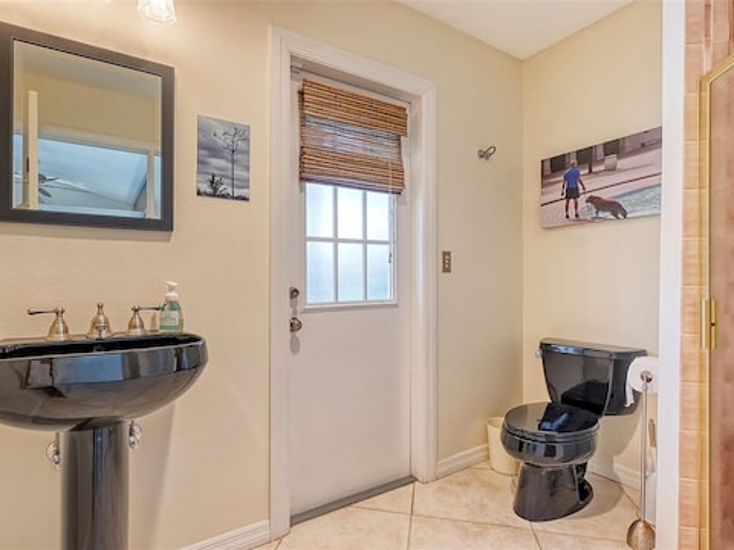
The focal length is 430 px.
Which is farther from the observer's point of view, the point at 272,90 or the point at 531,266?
the point at 531,266

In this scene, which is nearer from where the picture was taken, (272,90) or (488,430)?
(272,90)

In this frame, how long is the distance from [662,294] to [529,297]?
116 centimetres

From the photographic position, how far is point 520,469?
201 cm

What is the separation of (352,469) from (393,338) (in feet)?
2.20

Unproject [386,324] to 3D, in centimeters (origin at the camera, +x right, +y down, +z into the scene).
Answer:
(9, 25, 221)

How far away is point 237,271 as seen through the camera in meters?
1.61

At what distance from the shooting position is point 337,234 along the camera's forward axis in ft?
6.72

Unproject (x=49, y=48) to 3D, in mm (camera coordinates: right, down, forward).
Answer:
(-960, -687, 1232)

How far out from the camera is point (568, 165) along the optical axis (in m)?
2.43

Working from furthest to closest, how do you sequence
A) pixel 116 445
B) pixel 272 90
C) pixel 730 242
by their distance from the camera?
1. pixel 272 90
2. pixel 730 242
3. pixel 116 445

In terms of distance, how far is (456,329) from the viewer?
2.36 m

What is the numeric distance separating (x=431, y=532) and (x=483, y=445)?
2.64 ft

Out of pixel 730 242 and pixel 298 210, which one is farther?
pixel 298 210

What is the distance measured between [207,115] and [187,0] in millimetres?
399

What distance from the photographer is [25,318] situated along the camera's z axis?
47.6 inches

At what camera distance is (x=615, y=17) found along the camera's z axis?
228 centimetres

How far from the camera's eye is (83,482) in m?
1.10

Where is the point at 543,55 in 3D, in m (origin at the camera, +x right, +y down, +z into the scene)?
(1.03, -1.29, 2.60)

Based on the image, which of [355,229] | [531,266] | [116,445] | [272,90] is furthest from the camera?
[531,266]

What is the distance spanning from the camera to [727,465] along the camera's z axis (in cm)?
142

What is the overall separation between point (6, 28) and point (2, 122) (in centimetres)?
28

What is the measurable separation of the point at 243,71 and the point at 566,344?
196 centimetres
